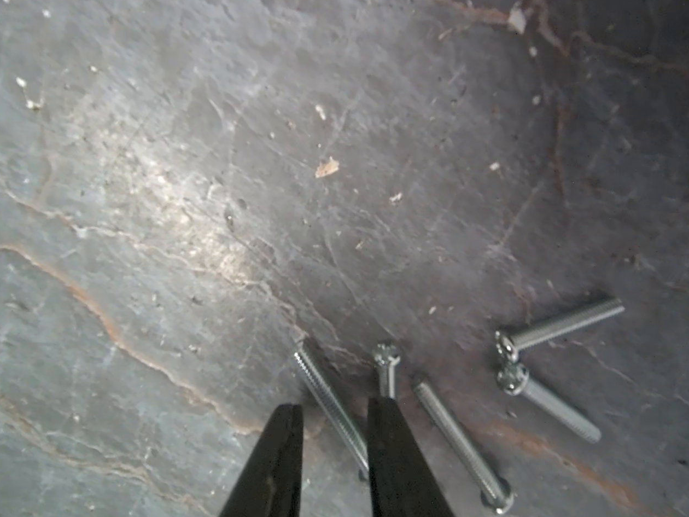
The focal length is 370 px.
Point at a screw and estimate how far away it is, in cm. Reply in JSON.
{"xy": [498, 498], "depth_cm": 11.1}
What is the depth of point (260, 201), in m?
0.10
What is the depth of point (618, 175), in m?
0.09
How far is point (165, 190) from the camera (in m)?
0.10
